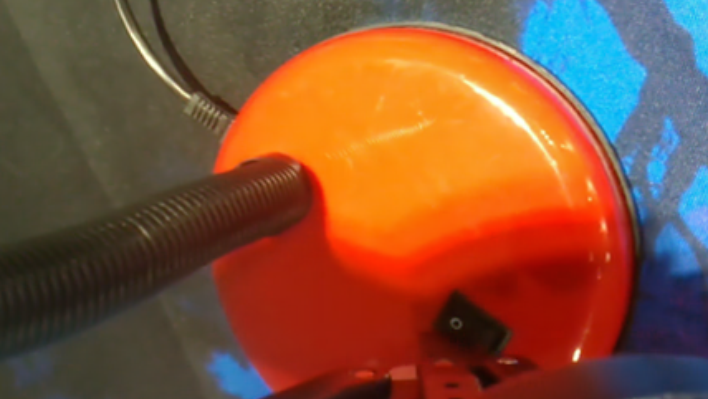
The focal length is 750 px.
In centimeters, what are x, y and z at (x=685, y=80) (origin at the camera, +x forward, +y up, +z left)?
(20.6, 3.2, -8.9)

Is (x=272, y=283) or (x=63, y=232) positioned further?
(x=272, y=283)

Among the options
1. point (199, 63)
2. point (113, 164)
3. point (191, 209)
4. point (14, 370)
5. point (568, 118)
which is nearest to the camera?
point (191, 209)

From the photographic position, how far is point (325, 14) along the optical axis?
0.822 feet

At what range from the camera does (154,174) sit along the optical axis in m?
0.30

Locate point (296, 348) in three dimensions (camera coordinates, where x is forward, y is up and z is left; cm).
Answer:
(25.1, -5.0, 1.9)

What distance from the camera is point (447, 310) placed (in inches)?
8.78

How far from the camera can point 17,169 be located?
332mm

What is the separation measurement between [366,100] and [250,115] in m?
0.04

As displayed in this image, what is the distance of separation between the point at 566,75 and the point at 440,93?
0.04 m

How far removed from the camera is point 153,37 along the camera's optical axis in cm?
28.6

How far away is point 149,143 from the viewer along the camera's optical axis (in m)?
0.29

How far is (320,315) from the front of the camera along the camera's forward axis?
9.60 inches

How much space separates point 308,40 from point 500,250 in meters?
0.10

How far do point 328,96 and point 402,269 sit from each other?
0.06 metres

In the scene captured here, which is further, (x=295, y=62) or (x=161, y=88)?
(x=161, y=88)

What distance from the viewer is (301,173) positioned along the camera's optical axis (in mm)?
233

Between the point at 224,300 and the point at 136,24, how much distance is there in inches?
4.15

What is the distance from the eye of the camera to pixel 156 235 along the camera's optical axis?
17.4cm

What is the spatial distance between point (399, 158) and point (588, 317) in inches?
2.70

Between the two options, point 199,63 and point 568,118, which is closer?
point 568,118

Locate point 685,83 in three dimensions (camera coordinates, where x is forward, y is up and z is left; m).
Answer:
(0.206, 0.031, -0.089)

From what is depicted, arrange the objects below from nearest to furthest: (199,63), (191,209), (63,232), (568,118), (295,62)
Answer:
(63,232)
(191,209)
(568,118)
(295,62)
(199,63)
